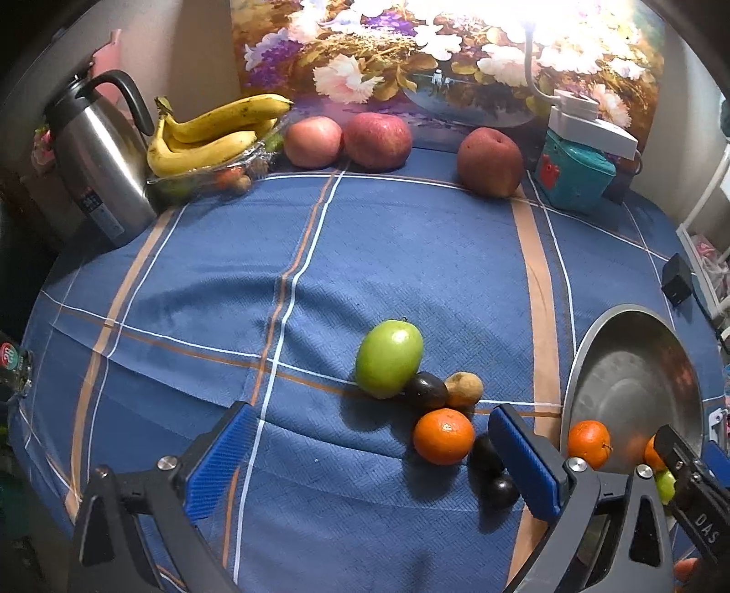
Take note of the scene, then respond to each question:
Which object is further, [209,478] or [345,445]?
[345,445]

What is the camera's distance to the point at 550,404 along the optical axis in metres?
0.172

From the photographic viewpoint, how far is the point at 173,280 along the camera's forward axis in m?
0.238

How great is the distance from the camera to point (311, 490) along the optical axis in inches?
6.19

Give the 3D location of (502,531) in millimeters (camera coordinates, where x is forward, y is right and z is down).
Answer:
(136, 92, 145)

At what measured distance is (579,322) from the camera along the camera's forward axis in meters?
0.197

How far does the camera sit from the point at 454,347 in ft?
0.645

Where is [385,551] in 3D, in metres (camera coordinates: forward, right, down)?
(0.136, 0.011, 0.150)

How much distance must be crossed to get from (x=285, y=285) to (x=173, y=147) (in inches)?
11.64

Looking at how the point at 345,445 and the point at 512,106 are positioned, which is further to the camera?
the point at 512,106

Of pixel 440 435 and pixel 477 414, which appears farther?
pixel 477 414

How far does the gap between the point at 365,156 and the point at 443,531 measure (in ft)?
1.158

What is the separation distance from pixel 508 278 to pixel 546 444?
17.3 centimetres

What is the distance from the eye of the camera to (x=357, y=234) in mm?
248

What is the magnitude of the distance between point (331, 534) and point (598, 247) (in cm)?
38.1

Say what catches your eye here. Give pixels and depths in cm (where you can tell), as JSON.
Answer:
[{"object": "steel kettle", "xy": [98, 160]}, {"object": "tray", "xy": [261, 163], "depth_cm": 27.4}, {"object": "green fruit", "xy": [389, 358], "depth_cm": 16.4}, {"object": "brown fruit", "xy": [463, 389], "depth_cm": 16.5}, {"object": "lamp", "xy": [577, 176], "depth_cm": 21.8}]

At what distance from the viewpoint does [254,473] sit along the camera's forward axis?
16.2 cm

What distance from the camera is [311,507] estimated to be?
15.2cm
